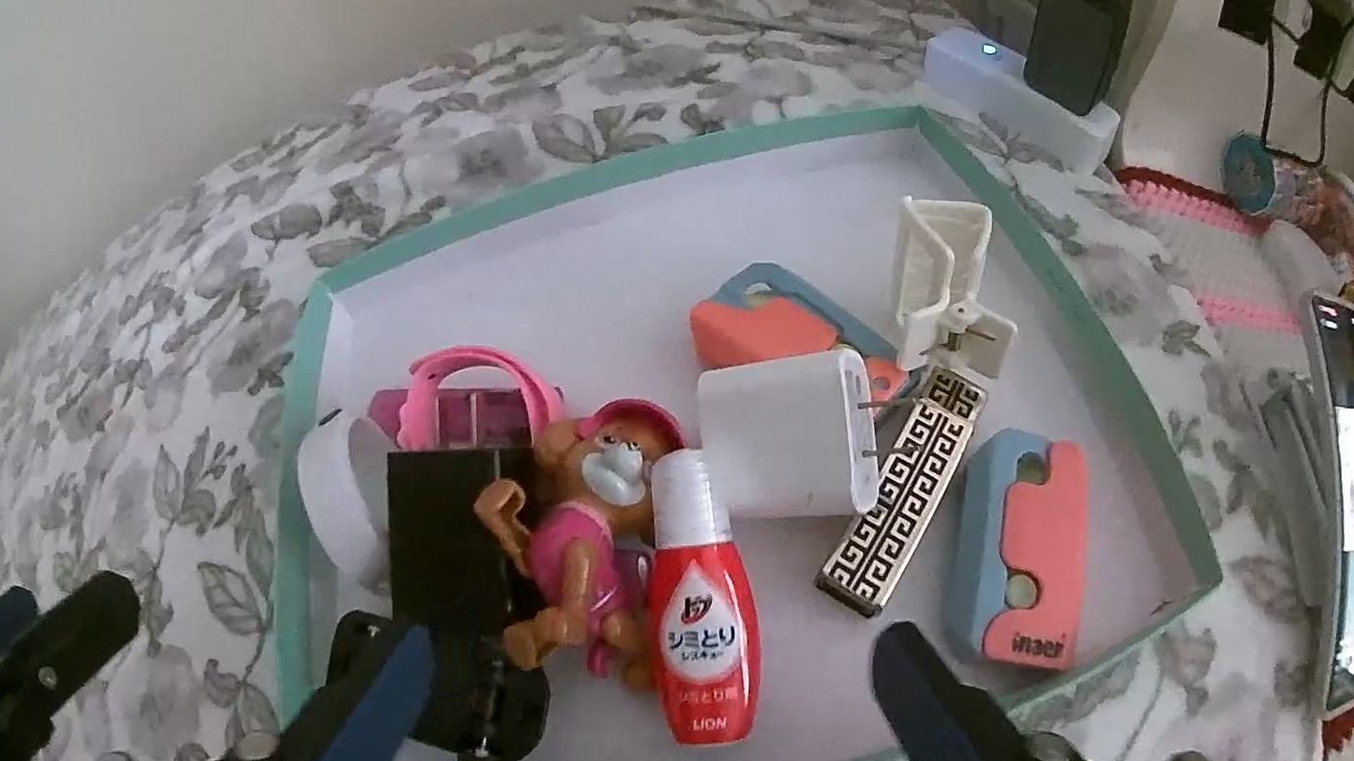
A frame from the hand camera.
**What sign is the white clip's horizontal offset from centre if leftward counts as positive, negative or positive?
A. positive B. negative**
B

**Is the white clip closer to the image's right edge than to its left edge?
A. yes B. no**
A

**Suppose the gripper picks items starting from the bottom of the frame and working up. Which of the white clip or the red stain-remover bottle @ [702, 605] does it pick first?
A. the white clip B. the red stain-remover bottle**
B

